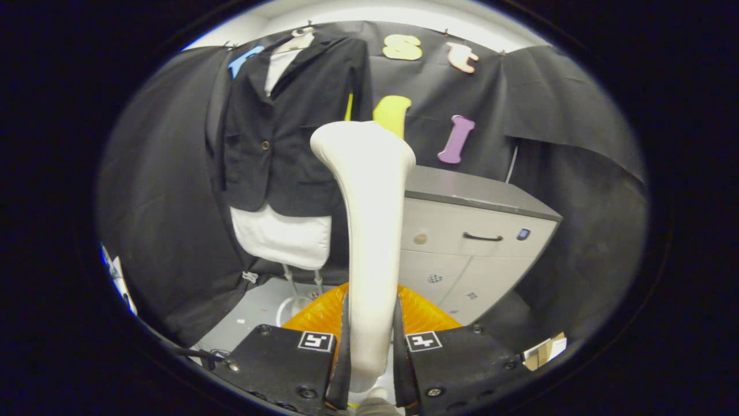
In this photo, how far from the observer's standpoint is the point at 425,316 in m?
0.087

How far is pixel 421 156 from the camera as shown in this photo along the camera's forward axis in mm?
864

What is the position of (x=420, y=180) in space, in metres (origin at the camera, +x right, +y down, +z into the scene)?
(0.122, -0.092, 0.481)

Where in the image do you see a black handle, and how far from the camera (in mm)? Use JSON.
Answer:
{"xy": [482, 237], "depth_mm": 413}

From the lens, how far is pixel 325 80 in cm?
33.2

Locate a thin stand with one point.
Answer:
(318, 279)

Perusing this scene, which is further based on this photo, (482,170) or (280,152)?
(482,170)

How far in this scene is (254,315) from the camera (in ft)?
3.291

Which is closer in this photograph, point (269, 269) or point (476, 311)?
point (476, 311)

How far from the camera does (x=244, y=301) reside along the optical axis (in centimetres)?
109.3

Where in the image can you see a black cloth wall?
[174,190]

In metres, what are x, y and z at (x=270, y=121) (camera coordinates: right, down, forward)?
(-0.262, -0.257, 0.360)

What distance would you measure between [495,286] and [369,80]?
84.9 cm

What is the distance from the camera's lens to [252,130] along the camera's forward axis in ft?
1.188

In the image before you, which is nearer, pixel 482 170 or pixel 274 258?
pixel 274 258

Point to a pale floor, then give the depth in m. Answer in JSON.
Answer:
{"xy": [254, 314], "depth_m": 1.014}

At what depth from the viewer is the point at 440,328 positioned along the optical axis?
74 millimetres

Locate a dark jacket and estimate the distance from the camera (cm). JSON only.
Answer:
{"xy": [288, 133], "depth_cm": 37.3}

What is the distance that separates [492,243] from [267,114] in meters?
0.708

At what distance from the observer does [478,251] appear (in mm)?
436

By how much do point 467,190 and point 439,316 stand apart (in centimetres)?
42.5

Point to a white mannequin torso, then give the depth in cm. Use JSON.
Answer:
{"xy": [283, 237], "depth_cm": 47.8}

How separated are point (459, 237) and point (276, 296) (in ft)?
5.102
